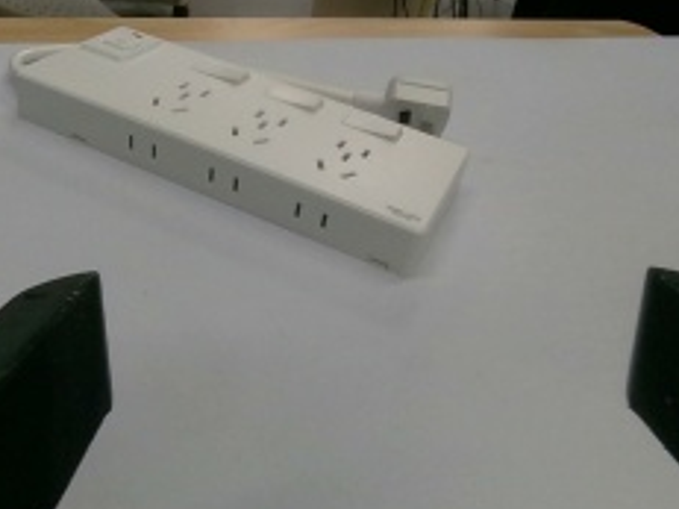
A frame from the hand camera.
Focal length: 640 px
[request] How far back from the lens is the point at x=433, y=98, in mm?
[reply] 349 millimetres.
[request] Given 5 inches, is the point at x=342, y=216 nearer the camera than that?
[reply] No.
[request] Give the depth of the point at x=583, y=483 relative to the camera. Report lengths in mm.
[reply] 211 millimetres.
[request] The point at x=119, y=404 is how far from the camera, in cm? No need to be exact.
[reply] 20 centimetres.
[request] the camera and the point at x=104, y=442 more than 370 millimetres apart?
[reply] No.
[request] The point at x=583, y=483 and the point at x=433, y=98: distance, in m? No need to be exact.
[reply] 0.21 metres.
